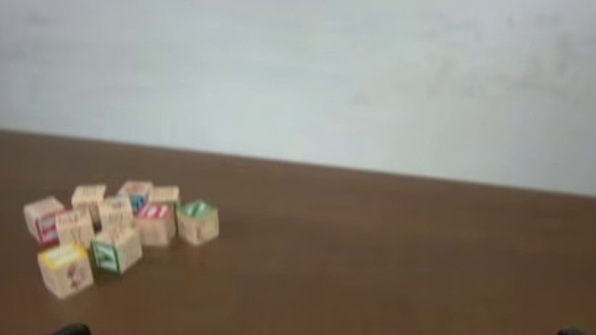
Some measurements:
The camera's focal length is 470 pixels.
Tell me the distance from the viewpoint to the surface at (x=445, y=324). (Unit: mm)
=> I'd say 373 mm.
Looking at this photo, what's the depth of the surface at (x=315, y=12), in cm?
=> Looks like 58 cm.
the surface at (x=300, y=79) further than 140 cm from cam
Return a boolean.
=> false
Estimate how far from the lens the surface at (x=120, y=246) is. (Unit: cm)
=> Somewhere near 43 cm.
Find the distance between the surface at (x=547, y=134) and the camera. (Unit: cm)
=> 56 cm.
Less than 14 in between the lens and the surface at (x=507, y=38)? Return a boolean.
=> false
